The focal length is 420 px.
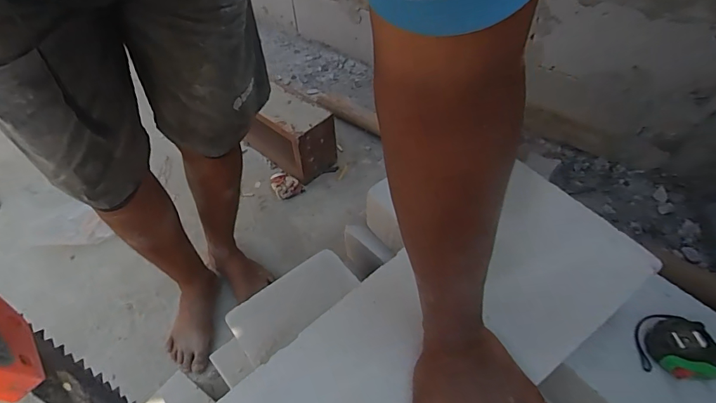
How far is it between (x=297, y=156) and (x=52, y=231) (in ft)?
2.41

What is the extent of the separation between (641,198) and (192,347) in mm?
1289

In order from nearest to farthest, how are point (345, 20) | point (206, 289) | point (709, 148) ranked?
1. point (206, 289)
2. point (709, 148)
3. point (345, 20)

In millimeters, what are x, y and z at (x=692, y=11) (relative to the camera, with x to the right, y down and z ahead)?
(727, -415, 964)

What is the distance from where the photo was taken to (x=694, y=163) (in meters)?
1.14

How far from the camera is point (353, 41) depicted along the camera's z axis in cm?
160.6

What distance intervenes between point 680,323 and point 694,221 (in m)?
0.83

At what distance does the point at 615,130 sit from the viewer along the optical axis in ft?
4.12

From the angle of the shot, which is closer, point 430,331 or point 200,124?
point 430,331

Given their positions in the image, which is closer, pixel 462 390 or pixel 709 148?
pixel 462 390

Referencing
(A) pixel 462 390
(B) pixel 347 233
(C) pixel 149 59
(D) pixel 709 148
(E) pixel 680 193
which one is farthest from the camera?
(E) pixel 680 193

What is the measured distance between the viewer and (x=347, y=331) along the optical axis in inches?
19.39

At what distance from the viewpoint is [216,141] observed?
651 millimetres

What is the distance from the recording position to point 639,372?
0.52m

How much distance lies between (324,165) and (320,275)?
0.65m

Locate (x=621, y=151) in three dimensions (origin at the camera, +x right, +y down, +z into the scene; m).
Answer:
(0.767, -0.144, 1.275)

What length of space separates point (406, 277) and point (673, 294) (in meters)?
0.39

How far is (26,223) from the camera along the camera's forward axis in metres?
1.20

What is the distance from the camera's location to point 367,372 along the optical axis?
18.35 inches

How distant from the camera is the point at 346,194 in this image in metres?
1.22

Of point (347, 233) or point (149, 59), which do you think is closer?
point (149, 59)

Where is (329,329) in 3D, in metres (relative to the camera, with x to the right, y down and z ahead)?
(-0.035, 0.152, 0.497)

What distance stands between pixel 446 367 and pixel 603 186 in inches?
44.93
